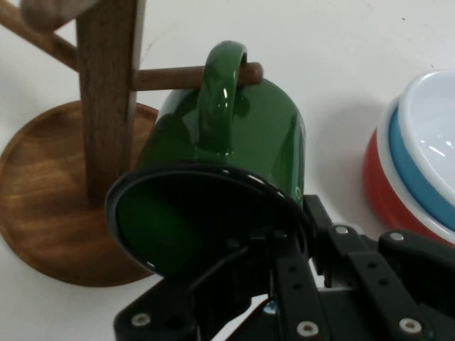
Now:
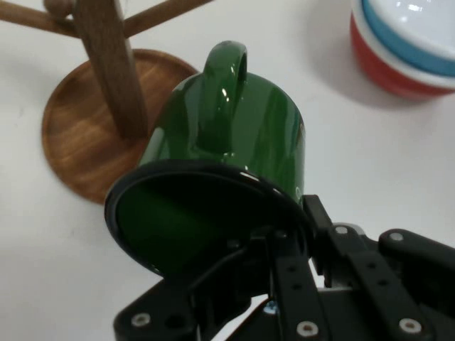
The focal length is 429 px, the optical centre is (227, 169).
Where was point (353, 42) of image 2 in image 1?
[366, 163]
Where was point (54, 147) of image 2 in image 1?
[7, 180]
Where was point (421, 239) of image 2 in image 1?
on the gripper
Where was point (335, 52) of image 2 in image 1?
[344, 169]
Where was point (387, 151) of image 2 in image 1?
hidden
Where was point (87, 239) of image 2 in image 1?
[3, 301]
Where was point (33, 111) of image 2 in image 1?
[1, 133]
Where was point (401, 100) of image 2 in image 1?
hidden
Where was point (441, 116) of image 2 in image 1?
hidden
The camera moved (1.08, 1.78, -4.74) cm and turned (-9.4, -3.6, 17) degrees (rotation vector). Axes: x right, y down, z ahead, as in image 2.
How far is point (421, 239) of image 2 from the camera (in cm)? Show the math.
In image 1: it moves with the camera, so can't triangulate
Depth by eye ≈ 14.5 cm
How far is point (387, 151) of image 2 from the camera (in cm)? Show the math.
In image 1: hidden, so can't triangulate
Depth by eye ≈ 41.0 cm
